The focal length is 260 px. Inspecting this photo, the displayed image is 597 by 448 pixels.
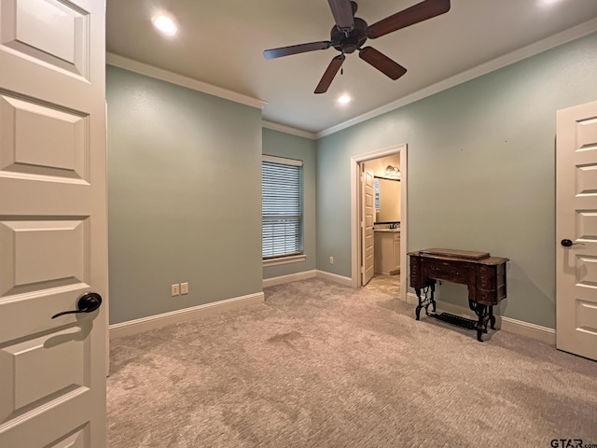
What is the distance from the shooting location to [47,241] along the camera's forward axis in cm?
91

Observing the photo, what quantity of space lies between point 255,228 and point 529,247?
9.96 ft

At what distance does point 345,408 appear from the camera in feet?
5.24

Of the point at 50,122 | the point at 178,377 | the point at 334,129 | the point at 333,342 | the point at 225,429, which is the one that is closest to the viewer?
the point at 50,122

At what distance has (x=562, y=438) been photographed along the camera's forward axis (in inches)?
53.7

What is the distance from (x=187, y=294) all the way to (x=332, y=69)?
2775mm

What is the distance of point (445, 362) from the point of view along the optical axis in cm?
208

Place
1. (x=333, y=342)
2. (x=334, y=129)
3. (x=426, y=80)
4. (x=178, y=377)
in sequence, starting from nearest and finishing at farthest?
(x=178, y=377) < (x=333, y=342) < (x=426, y=80) < (x=334, y=129)

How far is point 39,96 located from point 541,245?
3.58 metres

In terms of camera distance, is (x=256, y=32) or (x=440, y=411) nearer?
(x=440, y=411)

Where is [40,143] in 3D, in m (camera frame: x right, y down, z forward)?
(-0.89, -0.28, 0.88)

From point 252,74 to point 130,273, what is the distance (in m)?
2.49

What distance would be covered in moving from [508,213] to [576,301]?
2.99 feet

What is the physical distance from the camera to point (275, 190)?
14.9 feet

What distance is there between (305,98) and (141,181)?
2.25 m

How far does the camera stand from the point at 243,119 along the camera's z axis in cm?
339

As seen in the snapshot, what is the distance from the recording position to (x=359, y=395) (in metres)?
1.71

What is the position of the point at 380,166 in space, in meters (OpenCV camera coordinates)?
(1.83, -1.29, 5.75)

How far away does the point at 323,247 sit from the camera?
15.9ft

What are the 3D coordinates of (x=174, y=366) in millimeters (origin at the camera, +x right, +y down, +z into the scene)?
(-997, 1148, 2066)

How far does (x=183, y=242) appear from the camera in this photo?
9.71ft

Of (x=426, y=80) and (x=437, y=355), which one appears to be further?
(x=426, y=80)

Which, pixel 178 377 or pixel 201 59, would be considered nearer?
pixel 178 377
